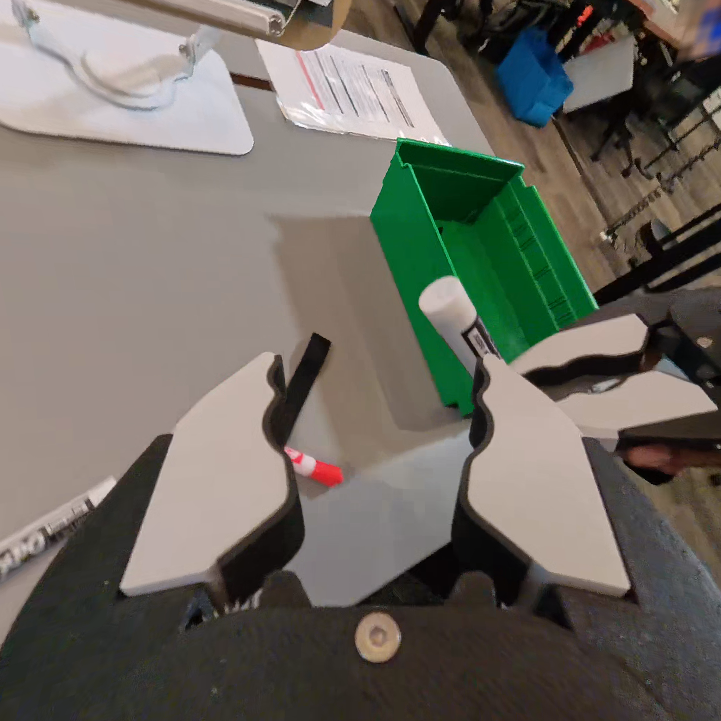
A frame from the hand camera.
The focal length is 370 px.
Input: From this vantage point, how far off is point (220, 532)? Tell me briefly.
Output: Depth: 0.07 m.
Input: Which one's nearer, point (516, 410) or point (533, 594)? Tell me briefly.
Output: Point (533, 594) is in front.
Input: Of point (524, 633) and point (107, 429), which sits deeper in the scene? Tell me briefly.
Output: That would be point (107, 429).
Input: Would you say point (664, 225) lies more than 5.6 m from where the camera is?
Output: no
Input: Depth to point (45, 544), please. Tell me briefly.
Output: It's 0.24 m away.
